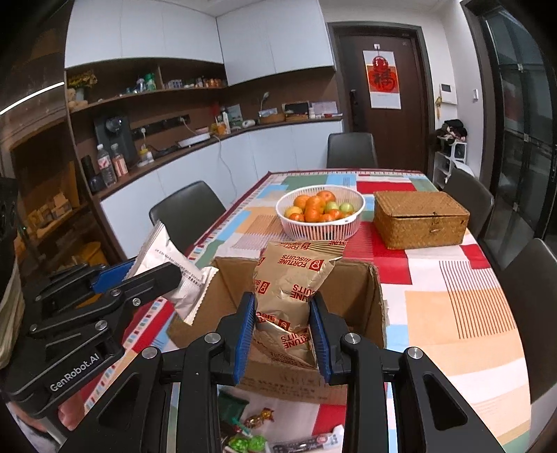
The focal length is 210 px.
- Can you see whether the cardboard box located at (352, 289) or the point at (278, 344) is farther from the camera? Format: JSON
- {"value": "cardboard box located at (352, 289)"}
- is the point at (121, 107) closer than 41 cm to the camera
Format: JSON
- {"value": false}
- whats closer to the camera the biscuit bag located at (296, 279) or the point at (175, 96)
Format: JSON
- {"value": "biscuit bag located at (296, 279)"}
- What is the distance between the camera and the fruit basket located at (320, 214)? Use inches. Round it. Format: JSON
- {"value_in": 21}
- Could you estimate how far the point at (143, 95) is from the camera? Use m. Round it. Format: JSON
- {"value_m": 0.98}
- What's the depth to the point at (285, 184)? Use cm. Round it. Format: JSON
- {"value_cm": 99}
